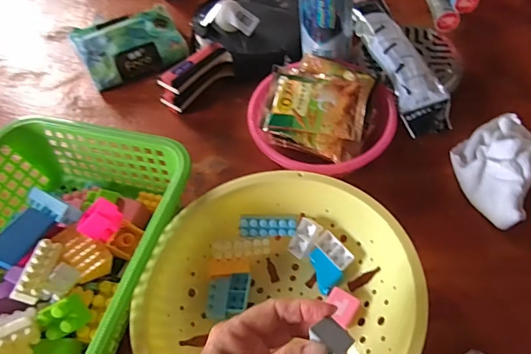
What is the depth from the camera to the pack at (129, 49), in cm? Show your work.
Edge pixels: (82, 62), (178, 31)
True size across the line of sight ≈ 14.0 cm
Apparent size = sqrt((178 - 82)^2 + (62 - 31)^2) = 101 px
Focal length ≈ 440 px
Distance = focal length * true size / apparent size = 440 * 14.0 / 101 = 61.0 cm
